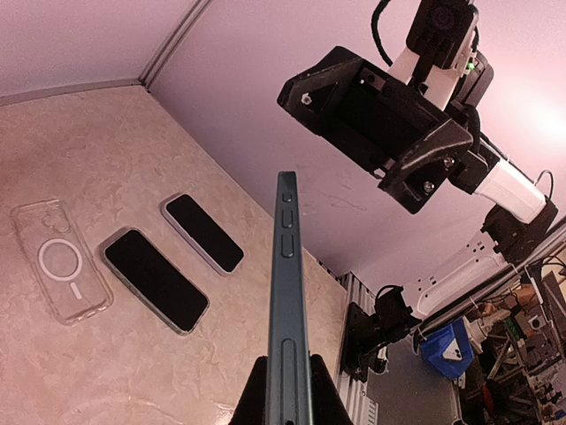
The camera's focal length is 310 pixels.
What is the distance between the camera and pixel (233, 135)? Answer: 736 mm
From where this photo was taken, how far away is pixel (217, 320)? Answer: 412 mm
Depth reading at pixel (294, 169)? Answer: 732 mm
